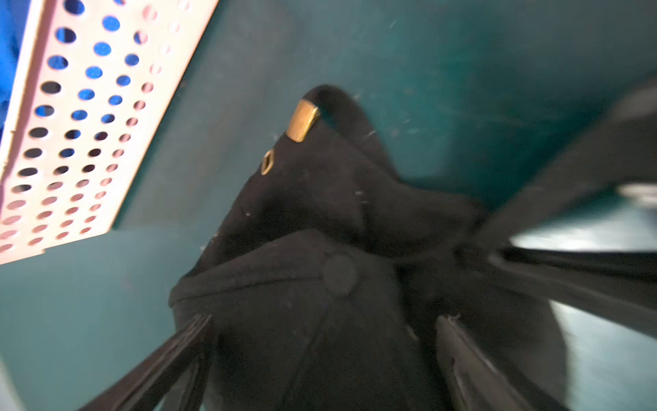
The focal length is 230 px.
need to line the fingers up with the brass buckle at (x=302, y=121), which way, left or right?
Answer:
left
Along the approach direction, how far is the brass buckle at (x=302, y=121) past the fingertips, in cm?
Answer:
7.8 cm
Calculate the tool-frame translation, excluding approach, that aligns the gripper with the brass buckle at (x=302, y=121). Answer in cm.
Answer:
1.3 cm to the left and 6.5 cm up
